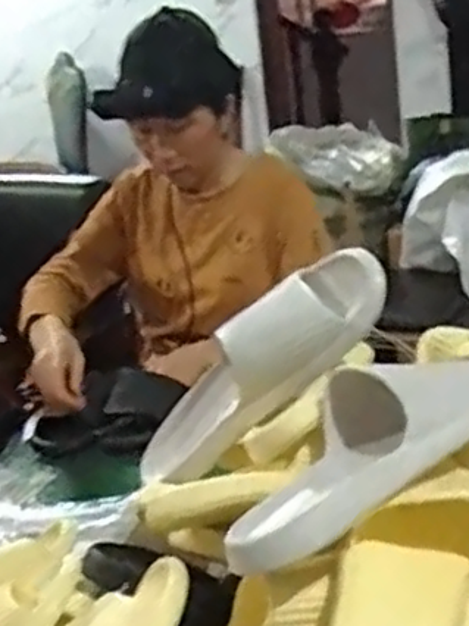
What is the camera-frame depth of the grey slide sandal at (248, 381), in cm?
82.0
